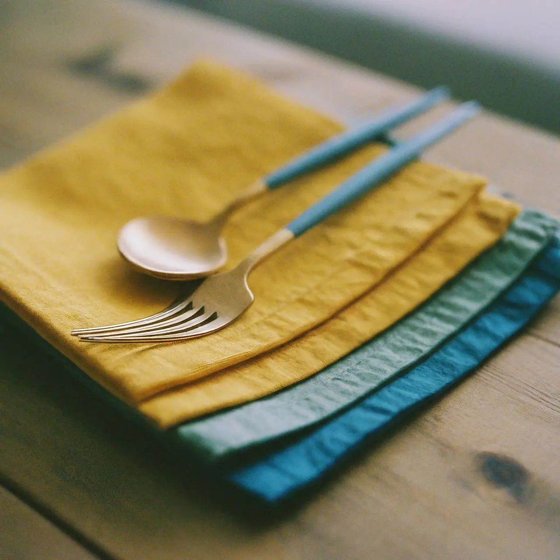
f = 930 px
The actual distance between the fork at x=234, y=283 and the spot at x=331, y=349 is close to 5 cm.
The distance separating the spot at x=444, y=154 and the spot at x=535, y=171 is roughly 5 cm.
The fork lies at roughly 36 cm from the camera.
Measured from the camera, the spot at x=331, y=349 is 34 cm away.
